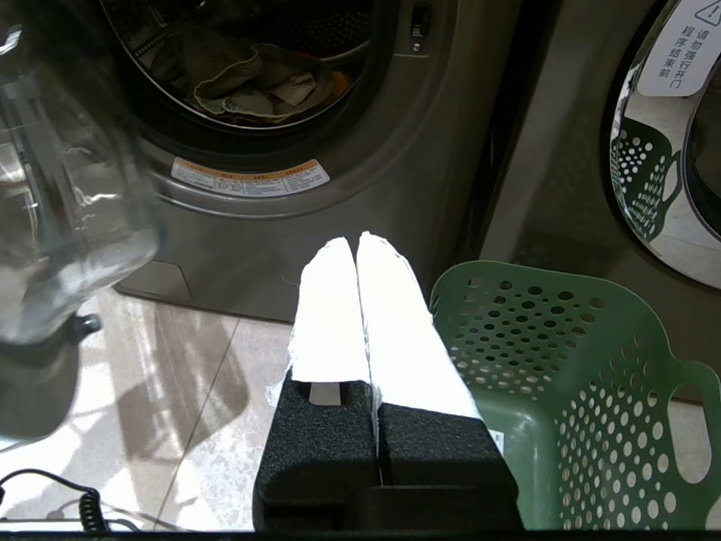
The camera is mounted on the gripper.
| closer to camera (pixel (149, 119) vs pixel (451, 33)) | pixel (451, 33) |
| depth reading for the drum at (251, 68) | 744 mm |
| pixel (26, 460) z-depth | 764 mm |
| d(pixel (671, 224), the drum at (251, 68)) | 611 mm |
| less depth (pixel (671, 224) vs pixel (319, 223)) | pixel (671, 224) |
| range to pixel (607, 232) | 648 mm |
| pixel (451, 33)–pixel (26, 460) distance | 908 mm |
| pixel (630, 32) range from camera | 451 mm |
